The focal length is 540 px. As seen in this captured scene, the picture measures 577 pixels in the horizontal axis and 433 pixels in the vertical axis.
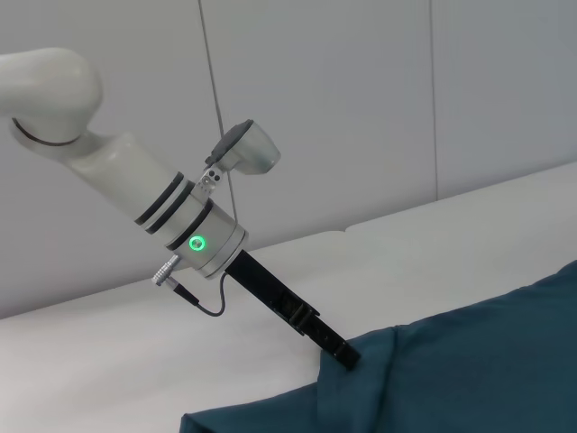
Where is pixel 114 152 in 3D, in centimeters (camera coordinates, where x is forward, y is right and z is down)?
(44.6, -14.5, -5.3)

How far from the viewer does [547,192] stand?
0.970 m

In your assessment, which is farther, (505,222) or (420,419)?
(505,222)

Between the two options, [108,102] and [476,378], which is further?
[108,102]

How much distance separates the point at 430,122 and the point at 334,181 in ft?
0.663

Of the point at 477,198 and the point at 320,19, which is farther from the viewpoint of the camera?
the point at 477,198

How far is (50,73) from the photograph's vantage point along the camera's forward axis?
393 millimetres

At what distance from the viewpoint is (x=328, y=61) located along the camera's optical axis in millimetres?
837

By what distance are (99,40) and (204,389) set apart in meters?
0.460

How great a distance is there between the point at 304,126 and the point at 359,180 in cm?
14.3

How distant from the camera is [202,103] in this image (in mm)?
783

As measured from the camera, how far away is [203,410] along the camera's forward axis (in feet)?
1.597

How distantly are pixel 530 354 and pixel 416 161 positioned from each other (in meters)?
0.495

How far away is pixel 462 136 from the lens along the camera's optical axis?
983 mm

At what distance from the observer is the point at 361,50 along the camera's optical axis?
85.3 cm

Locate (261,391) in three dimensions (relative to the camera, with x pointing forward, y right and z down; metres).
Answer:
(0.520, -0.030, 0.165)

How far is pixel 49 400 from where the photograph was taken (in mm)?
553
